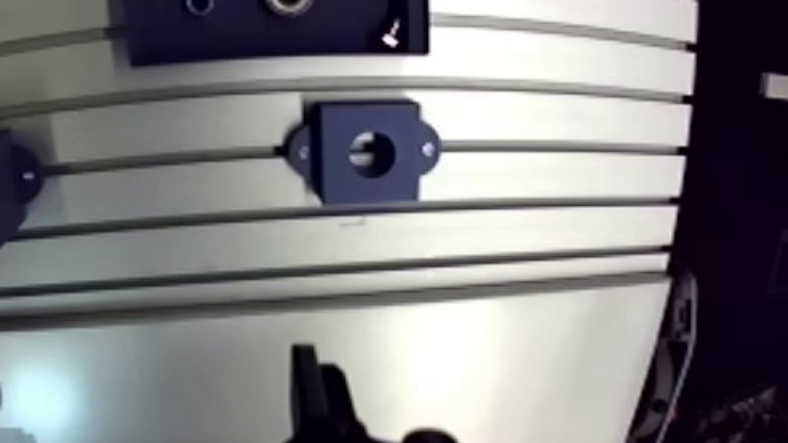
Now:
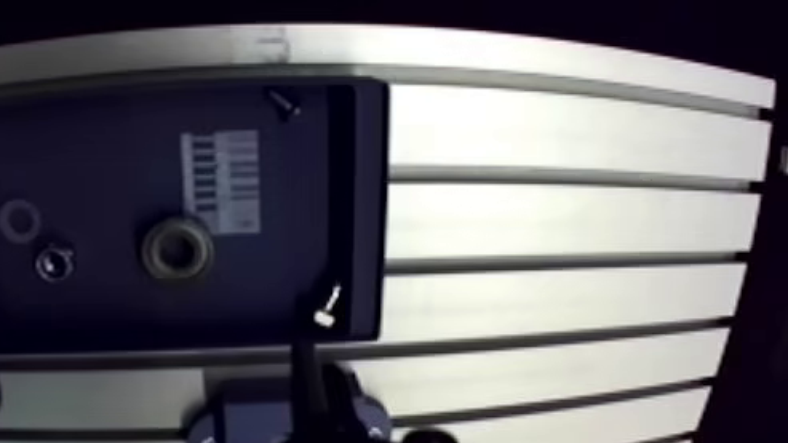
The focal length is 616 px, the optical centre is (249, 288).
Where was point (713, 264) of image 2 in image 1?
[671, 49]
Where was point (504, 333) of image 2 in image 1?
[517, 77]
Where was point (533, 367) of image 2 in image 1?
[542, 109]
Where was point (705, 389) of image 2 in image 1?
[681, 157]
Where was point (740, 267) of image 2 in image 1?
[691, 56]
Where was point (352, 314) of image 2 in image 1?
[409, 36]
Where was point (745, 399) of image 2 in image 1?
[745, 313]
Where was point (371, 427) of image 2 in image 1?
[426, 143]
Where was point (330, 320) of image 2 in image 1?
[394, 42]
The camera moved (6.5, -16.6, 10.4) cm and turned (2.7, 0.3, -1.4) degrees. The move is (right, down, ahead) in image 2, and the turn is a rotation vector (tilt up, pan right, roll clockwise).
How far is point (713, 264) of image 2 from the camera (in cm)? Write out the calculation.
Match in image 1: (671, 49)
Lens distortion: too large to triangulate
Depth by eye ≈ 32.4 cm
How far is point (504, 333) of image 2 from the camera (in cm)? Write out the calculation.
Match in image 1: (517, 77)
Lens distortion: too large to triangulate
Depth by eye ≈ 33.4 cm
